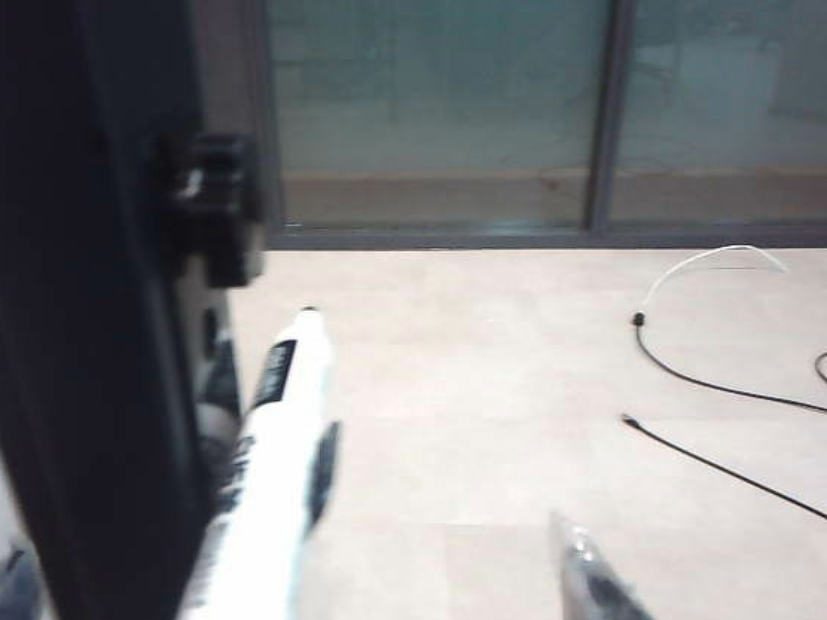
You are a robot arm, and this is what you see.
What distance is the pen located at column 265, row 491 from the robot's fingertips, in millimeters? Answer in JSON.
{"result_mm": 18}
